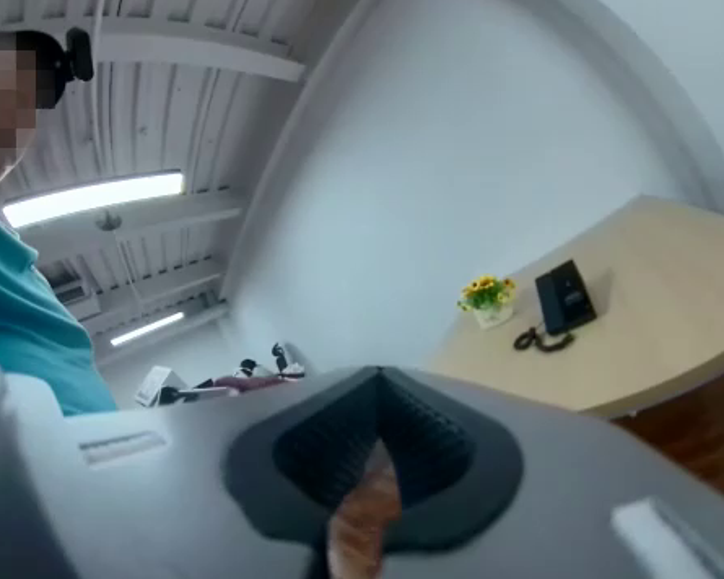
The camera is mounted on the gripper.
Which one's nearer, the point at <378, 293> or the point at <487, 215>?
The point at <487, 215>.
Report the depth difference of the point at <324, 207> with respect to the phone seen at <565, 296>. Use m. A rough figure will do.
Around 1.4 m.
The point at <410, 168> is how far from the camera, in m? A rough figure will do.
Around 1.3 m.
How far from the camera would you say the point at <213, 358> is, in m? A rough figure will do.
Around 4.3 m.
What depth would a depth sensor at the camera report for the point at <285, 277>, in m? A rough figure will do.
Around 2.6 m.
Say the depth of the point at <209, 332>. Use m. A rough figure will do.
Around 4.4 m.
